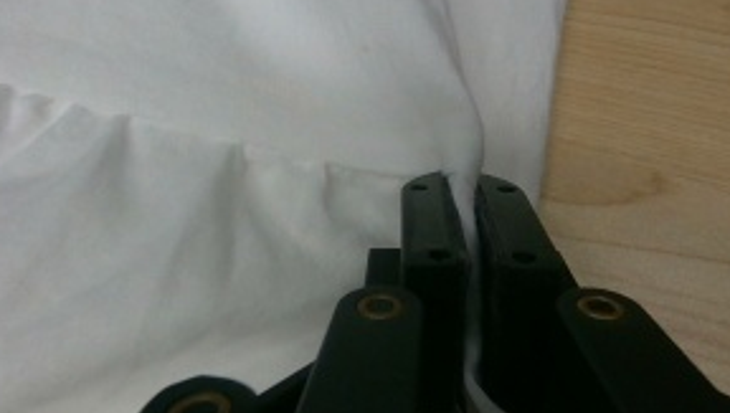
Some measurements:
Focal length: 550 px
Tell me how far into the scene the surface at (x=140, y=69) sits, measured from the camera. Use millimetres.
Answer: 124
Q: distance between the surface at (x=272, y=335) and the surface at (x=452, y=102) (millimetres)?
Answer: 56
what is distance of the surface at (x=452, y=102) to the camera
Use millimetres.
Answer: 109
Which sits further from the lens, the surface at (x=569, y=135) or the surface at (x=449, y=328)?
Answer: surface at (x=569, y=135)
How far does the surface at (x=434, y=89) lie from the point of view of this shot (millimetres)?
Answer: 111
